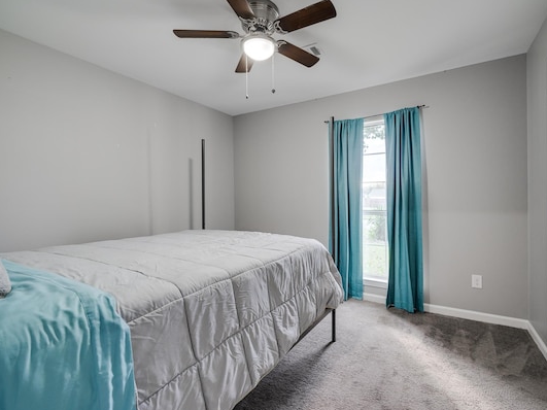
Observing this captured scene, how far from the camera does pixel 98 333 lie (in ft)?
2.87

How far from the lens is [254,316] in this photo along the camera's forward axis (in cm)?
146

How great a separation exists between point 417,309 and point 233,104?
3.37 m

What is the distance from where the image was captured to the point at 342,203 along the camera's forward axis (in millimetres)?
3341

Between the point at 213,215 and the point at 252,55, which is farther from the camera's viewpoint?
the point at 213,215

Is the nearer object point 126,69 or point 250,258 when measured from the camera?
point 250,258

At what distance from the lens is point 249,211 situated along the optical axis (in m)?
4.26

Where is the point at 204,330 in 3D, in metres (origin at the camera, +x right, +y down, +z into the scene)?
(-0.28, 0.52, 1.21)

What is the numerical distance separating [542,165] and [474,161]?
0.64 meters

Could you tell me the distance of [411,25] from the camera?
79.6 inches

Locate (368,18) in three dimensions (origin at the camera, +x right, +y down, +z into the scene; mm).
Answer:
(690, -1351, 1963)

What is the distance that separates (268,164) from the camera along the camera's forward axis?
4.03 metres

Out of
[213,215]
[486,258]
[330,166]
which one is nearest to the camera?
[486,258]

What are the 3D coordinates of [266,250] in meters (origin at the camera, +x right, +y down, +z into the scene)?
(-0.04, 0.30, 1.86)

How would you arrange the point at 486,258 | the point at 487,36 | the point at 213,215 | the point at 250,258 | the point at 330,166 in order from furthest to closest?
the point at 213,215
the point at 330,166
the point at 486,258
the point at 487,36
the point at 250,258

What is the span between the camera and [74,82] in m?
2.63

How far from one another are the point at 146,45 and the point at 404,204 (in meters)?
2.81

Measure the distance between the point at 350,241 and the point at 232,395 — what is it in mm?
2374

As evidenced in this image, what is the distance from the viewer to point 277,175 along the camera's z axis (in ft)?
13.0

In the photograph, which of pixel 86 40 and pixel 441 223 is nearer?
pixel 86 40

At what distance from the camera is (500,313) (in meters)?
2.54

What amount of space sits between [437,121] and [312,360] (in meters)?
2.56

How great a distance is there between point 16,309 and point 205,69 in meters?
2.56
